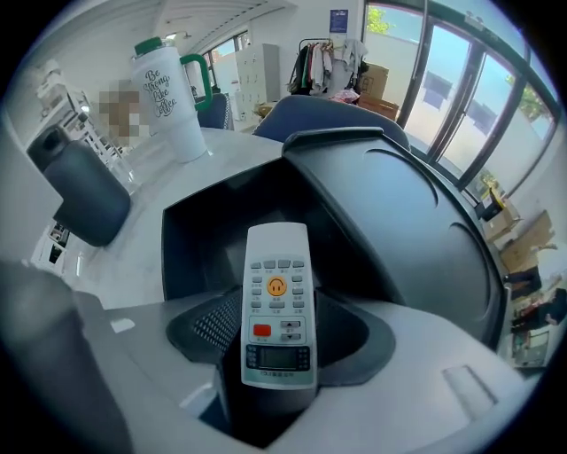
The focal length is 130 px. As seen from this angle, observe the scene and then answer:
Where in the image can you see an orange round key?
(276,285)

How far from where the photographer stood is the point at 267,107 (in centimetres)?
137.9

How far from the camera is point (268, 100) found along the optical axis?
1.529m

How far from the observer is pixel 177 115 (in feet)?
0.870

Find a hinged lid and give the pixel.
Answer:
(390,213)
